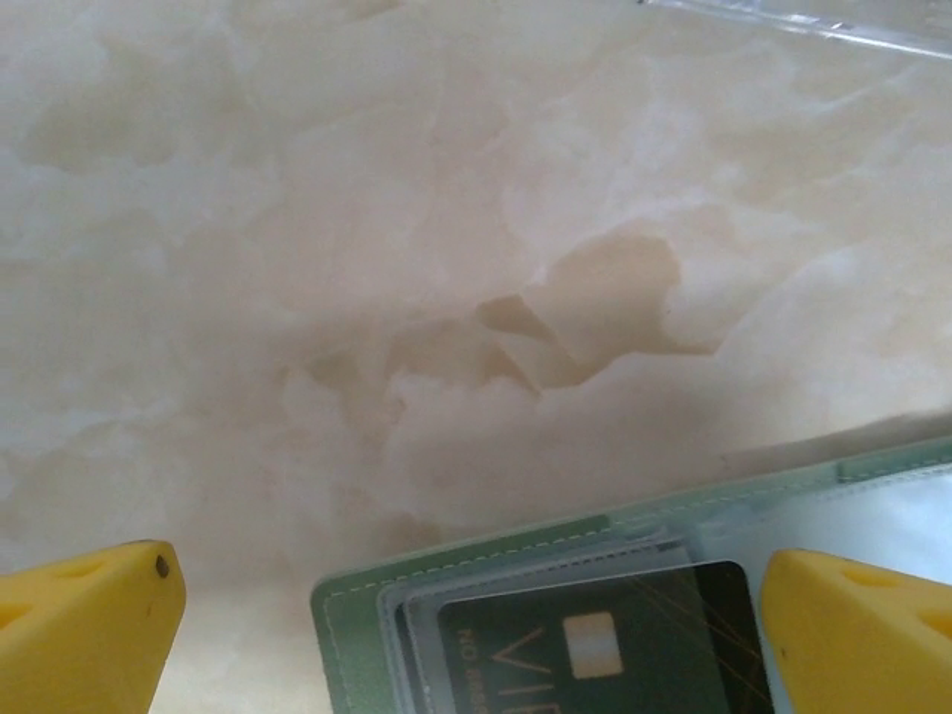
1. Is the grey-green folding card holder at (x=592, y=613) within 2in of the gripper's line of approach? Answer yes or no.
Yes.
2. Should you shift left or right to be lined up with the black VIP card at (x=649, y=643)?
right
